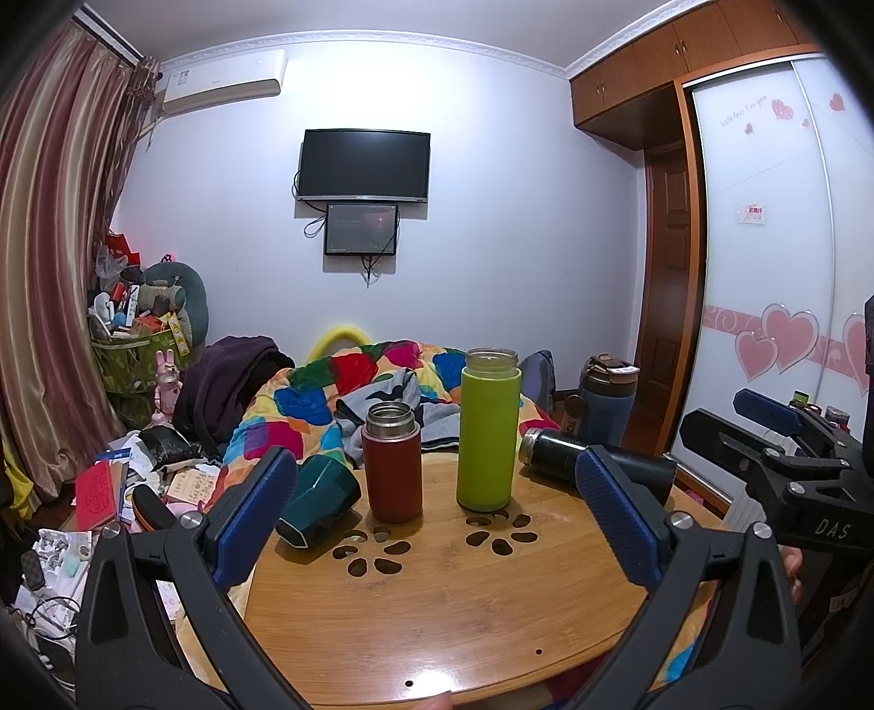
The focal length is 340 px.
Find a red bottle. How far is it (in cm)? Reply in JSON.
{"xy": [393, 461], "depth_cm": 31.7}
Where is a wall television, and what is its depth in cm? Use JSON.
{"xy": [363, 164], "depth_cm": 166.7}
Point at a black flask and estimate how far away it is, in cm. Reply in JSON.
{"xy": [559, 453], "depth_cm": 39.2}
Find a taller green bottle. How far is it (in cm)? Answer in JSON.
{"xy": [488, 430], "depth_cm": 33.4}
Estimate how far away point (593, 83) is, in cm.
158.5
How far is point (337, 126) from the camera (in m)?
1.616
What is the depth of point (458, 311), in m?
2.079
